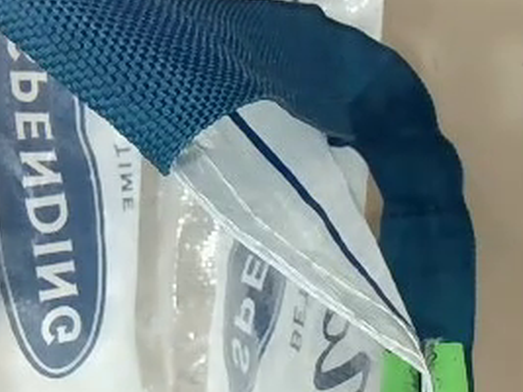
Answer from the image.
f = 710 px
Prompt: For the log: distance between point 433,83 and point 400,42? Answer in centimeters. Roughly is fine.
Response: 2 cm

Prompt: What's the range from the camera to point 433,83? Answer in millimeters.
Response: 233 mm

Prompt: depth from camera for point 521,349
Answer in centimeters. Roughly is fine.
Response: 23 cm

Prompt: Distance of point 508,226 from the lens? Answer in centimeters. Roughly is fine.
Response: 23 cm

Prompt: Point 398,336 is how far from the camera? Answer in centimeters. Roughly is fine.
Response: 13 cm

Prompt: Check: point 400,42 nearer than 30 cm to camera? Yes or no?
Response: yes

